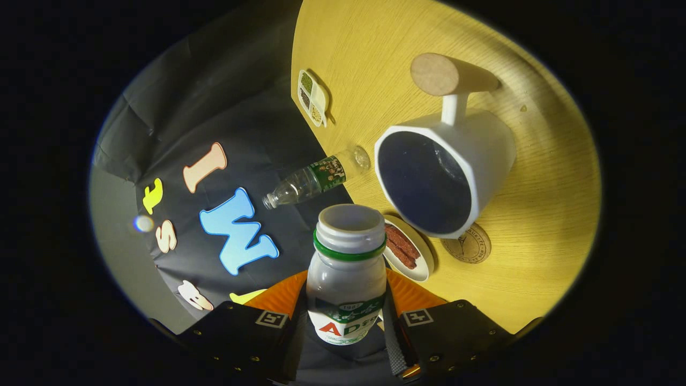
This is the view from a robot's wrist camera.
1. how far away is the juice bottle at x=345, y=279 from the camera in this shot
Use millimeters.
roughly 93 mm
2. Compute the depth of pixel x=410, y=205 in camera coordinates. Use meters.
roughly 0.146 m
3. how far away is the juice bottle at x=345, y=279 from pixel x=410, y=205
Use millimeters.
roughly 90 mm
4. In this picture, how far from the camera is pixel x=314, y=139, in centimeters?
roughly 77.1 cm
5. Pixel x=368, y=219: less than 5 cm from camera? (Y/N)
N
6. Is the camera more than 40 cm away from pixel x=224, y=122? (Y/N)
Y
